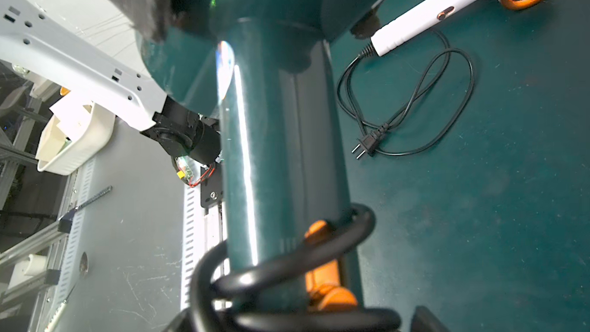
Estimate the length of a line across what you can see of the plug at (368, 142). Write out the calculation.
Real size ~ 4.7 cm
Opposite edges: (358, 159), (377, 129)
Apparent size = sqrt((377 - 358)**2 + (159 - 129)**2) = 36 px
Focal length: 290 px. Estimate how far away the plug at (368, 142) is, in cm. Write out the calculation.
Depth = focal length * real size / apparent size = 290 * 4.7 / 36 = 37.9 cm
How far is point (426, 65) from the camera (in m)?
0.425
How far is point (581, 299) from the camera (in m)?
0.257
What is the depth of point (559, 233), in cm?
28.1
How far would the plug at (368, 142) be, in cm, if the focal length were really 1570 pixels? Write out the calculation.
Depth = focal length * real size / apparent size = 1570 * 4.7 / 36 = 205.0 cm
